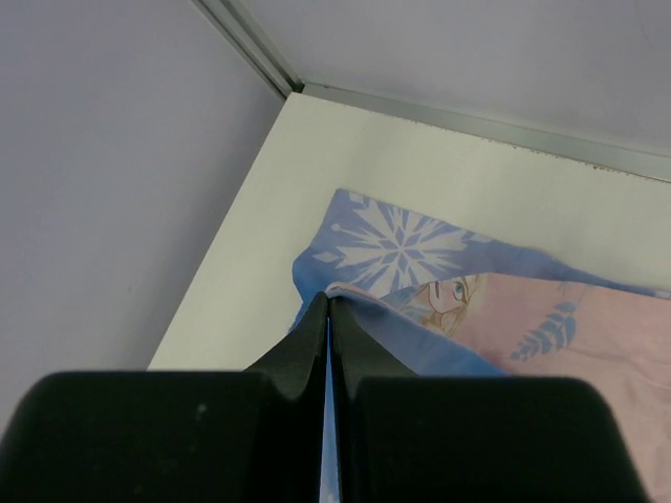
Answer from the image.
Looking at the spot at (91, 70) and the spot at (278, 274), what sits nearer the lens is the spot at (91, 70).
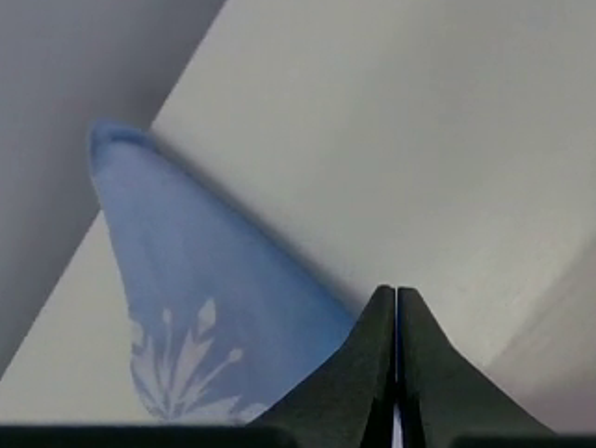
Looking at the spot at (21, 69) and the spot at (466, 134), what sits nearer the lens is the spot at (466, 134).
